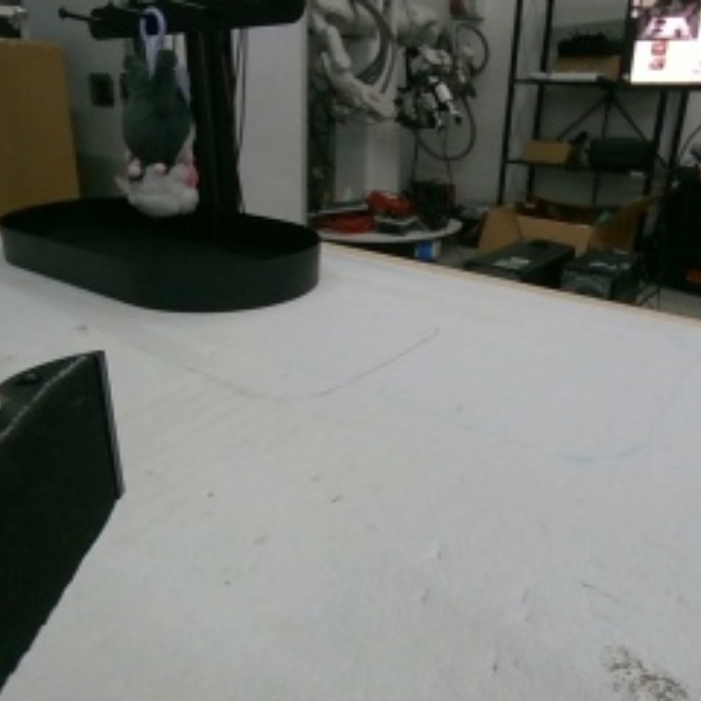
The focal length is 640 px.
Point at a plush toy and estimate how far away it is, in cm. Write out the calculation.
Pixel: (159, 182)
Opposite edges: (124, 112), (191, 112)
Size in the image = 191 - 124 = 67 px
True size ~ 5.1 cm
Depth = focal length * true size / size in the image = 640 * 5.1 / 67 = 48.7 cm
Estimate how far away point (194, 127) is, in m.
0.514
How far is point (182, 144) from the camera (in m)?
0.493
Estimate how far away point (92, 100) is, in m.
2.020
